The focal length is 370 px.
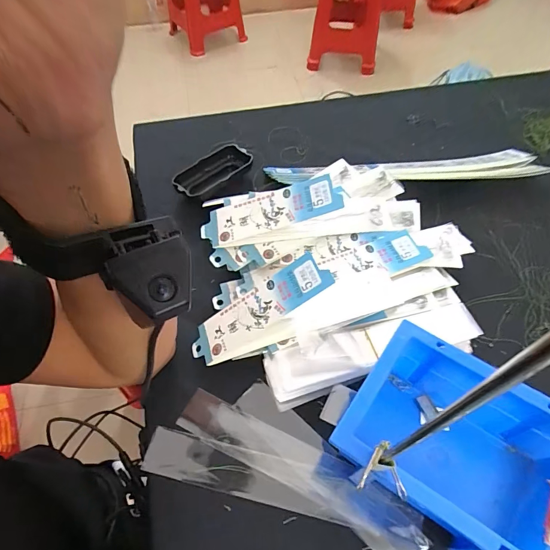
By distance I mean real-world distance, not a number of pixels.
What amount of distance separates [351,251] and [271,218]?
0.331 feet

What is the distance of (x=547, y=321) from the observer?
42.7 centimetres

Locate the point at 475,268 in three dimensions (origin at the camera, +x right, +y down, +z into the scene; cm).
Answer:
(23.8, -0.7, 45.2)

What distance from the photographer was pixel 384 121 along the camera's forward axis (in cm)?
64.5

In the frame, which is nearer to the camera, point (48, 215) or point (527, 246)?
point (48, 215)

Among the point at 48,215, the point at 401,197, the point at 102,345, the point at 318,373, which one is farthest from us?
the point at 401,197

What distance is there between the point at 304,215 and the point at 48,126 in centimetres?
31.9

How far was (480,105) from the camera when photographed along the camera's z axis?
0.673m

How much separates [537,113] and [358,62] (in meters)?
2.069

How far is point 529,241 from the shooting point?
18.91 inches

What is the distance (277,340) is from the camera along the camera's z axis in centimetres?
37.4

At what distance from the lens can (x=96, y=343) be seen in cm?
26.0

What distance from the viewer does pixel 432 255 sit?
42.7 cm

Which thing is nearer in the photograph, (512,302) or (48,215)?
(48,215)

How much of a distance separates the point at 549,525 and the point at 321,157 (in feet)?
1.706

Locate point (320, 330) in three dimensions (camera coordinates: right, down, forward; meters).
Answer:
(0.046, 0.057, 0.377)

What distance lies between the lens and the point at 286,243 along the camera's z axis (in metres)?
0.440

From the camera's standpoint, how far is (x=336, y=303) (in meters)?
0.392

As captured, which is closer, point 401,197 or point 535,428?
point 535,428

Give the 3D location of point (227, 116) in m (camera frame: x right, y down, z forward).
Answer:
(-0.084, -0.278, 0.688)

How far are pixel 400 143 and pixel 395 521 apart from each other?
1.750ft

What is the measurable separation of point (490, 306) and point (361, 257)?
0.520 ft

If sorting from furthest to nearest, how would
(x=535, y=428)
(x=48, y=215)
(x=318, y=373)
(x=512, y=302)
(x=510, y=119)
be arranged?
(x=510, y=119) > (x=512, y=302) > (x=318, y=373) > (x=535, y=428) > (x=48, y=215)
